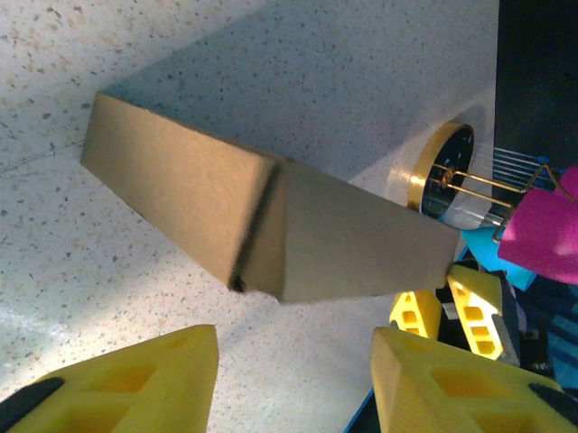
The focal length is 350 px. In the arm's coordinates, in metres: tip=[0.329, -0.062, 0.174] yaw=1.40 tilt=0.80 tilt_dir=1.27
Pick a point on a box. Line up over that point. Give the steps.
Box: at (271, 225)
Spot straight below the gripper: (171, 242)
Gap right in the image ≈ 0.011 m
Gap up in the image ≈ 0.022 m
Image right, in the arm's axes = (cos(yaw), sin(yaw)) = (cos(1.40), sin(1.40)) = (0.170, 0.985)
Image up, in the arm's axes = (-sin(yaw), cos(yaw)) = (-0.985, 0.170)
Move = gap right × image right + gap up × image up = 0.011 × (0.170, 0.985) + 0.022 × (-0.985, 0.170) = (-0.020, 0.015) m
New position = tip + move = (0.329, -0.062) + (-0.020, 0.015) = (0.309, -0.047) m
Length of the move = √((-0.020)² + 0.015²) = 0.025 m
Lined up to begin with (within 0.02 m)? 0.025 ≥ 0.02, so no
